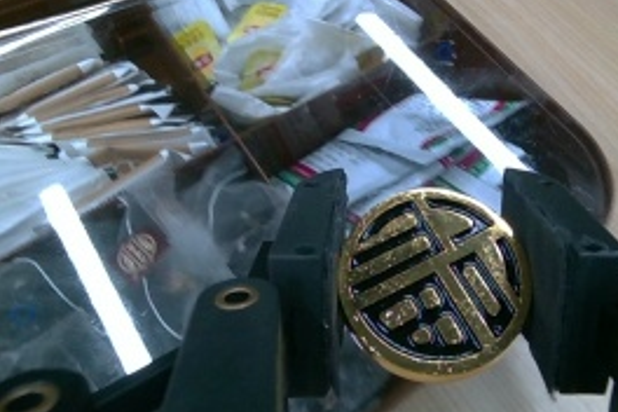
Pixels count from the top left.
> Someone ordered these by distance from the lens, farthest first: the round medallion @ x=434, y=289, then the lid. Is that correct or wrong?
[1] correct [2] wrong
2
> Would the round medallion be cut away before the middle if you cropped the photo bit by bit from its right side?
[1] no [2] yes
2
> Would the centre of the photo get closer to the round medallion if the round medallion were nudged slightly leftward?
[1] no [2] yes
2
